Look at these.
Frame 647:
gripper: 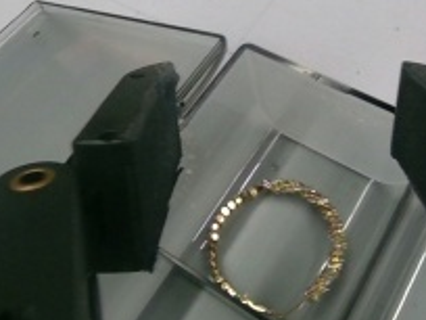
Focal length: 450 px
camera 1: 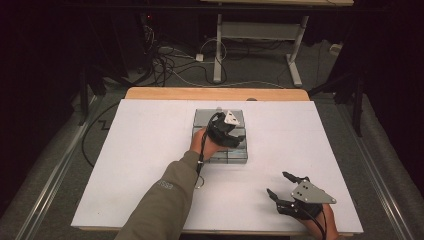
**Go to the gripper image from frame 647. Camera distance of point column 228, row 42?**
19.1 cm

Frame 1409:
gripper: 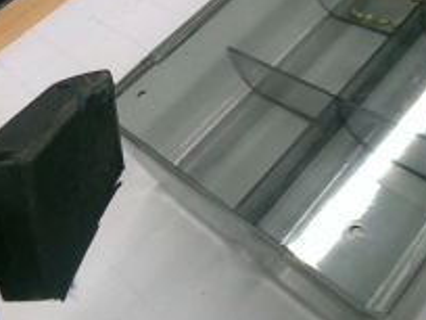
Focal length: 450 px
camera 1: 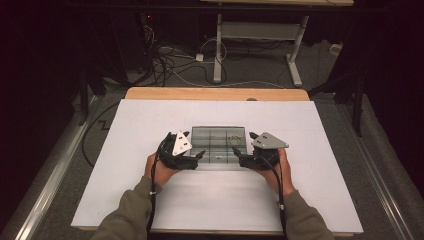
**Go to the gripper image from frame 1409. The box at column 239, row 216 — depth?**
12.5 cm

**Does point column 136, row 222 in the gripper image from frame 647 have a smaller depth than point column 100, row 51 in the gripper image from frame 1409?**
Yes

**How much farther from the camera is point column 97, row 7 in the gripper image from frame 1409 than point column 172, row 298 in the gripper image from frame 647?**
15.8 cm

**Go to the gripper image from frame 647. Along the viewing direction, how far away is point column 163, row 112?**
9.0 cm

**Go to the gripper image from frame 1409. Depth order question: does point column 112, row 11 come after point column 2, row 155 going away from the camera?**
Yes

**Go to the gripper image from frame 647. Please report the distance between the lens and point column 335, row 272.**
14.1 cm

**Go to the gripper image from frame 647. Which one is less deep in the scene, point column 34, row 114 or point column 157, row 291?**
Point column 157, row 291

